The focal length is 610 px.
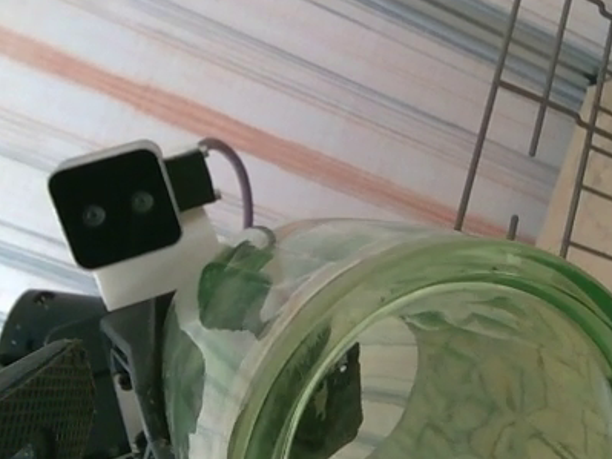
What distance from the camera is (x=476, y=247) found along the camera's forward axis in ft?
0.254

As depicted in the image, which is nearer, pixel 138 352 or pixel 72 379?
pixel 72 379

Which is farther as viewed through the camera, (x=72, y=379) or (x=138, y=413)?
(x=138, y=413)

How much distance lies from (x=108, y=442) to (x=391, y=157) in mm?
593

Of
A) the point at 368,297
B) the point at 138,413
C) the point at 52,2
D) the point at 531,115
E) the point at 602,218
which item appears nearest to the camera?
the point at 368,297

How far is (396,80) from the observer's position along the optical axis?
0.769 m

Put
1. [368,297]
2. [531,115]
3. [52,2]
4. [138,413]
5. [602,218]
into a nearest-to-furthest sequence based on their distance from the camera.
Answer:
[368,297] < [138,413] < [602,218] < [52,2] < [531,115]

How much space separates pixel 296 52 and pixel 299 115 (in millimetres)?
80

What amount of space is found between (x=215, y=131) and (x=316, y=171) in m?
0.134

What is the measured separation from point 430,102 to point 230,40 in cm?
26.7

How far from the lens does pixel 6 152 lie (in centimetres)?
72.5

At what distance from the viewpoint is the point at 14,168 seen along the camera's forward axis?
0.727 m

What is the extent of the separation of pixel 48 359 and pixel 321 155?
687mm

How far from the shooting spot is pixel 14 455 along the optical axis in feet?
0.292

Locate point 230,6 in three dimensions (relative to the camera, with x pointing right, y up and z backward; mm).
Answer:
(-93, 275, -740)

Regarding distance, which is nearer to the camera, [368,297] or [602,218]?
[368,297]

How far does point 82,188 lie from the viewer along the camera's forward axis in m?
0.234

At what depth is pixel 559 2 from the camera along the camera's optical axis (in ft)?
2.131

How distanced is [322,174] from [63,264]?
1.056 feet

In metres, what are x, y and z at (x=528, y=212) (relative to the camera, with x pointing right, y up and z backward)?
(0.304, 0.022, -0.800)

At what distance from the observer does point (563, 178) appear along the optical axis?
73.1 cm

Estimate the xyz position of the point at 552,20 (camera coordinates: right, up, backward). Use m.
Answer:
(0.306, 0.258, -0.700)

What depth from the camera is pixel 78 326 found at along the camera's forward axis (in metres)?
0.309
